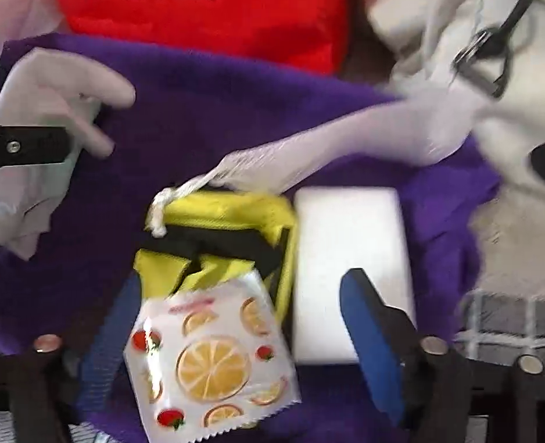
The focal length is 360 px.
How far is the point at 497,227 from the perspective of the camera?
0.194m

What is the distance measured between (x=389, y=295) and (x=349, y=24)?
0.172m

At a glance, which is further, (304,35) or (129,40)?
(129,40)

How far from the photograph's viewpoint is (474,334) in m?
0.164

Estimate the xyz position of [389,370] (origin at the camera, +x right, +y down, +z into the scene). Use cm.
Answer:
(2.8, 3.6, 7.8)

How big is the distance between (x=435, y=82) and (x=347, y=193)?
0.089 metres

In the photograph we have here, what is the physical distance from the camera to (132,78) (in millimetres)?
240

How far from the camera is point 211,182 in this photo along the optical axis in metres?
0.152

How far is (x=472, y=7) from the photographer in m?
0.145

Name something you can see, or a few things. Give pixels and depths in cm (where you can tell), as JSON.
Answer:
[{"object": "white sponge block", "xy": [350, 251], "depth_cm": 15.5}, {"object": "pale sock", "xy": [350, 140]}]

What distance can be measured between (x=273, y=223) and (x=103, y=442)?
14.3 cm

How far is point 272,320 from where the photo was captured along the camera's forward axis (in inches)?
5.54

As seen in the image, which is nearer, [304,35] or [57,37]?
[304,35]

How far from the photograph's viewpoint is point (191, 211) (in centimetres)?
15.4

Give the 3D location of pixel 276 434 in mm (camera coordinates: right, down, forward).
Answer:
(4, 98, 144)

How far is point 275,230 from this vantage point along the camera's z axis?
0.156 m

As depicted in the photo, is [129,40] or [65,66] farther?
[129,40]

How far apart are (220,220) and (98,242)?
3.43 inches
